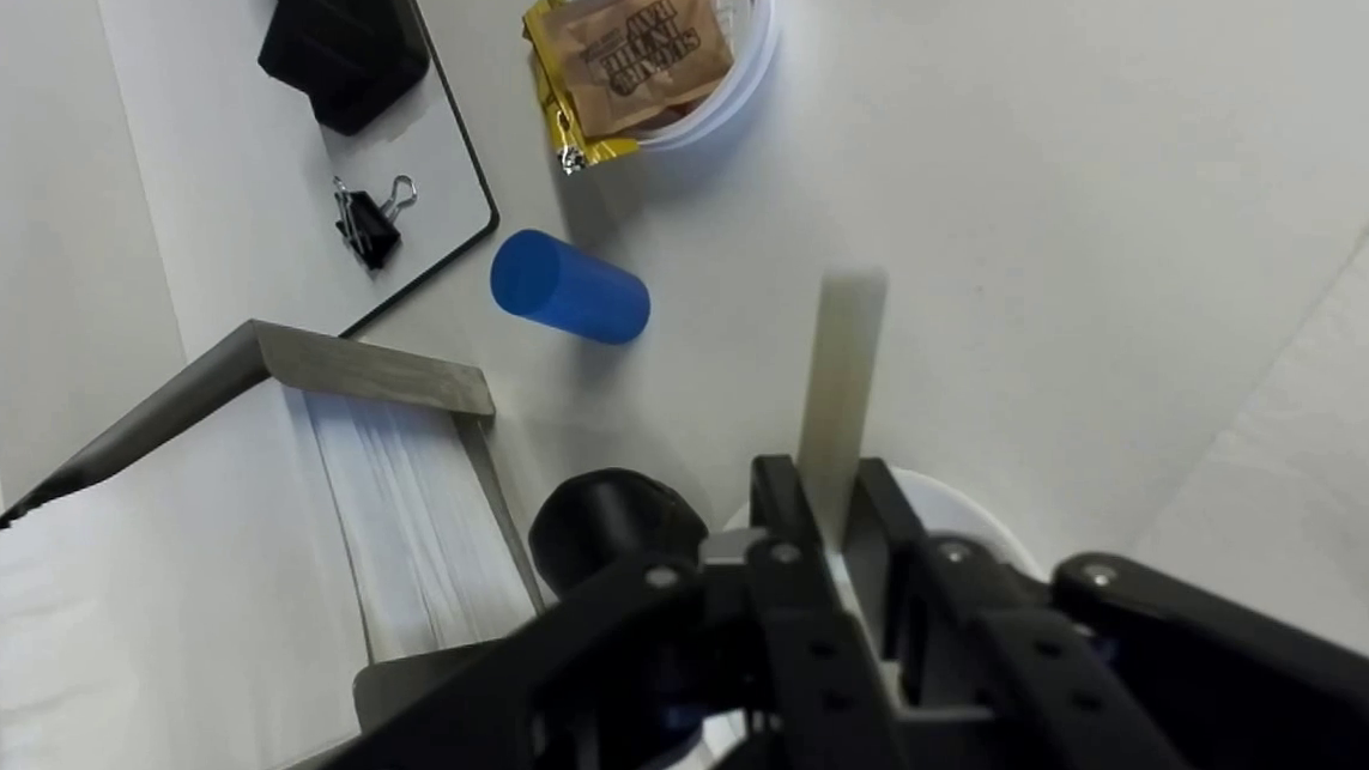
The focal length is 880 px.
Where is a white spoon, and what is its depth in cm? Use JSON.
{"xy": [840, 388], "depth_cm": 16.1}
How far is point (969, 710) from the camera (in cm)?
10.1
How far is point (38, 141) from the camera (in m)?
0.485
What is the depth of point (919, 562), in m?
0.128
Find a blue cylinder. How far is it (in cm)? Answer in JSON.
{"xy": [571, 288], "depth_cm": 29.9}
